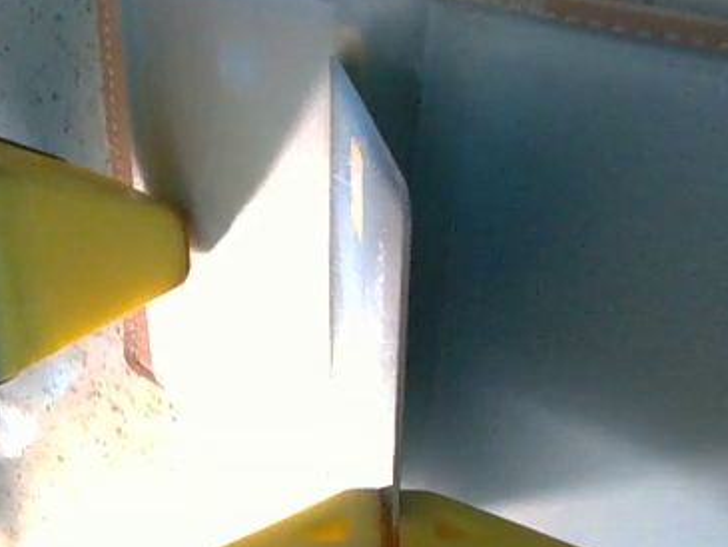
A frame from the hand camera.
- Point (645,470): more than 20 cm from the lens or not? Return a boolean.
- false
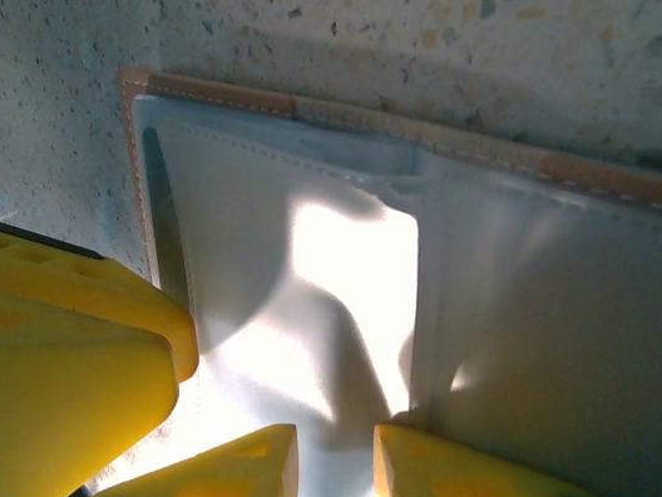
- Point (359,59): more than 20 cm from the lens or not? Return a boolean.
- false
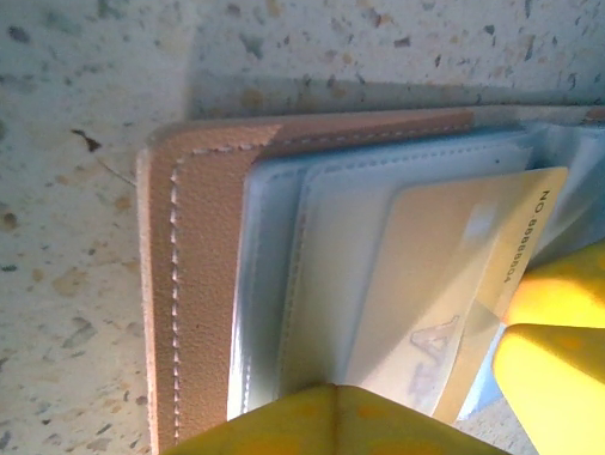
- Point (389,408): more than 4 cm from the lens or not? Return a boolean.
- true
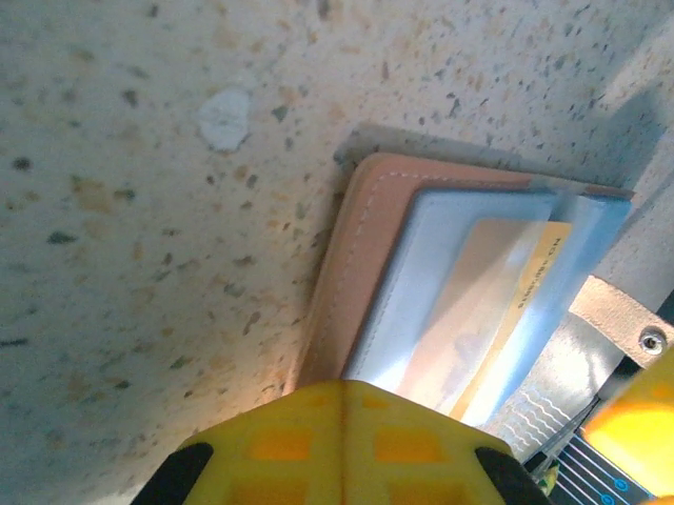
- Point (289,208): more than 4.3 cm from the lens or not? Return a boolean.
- true
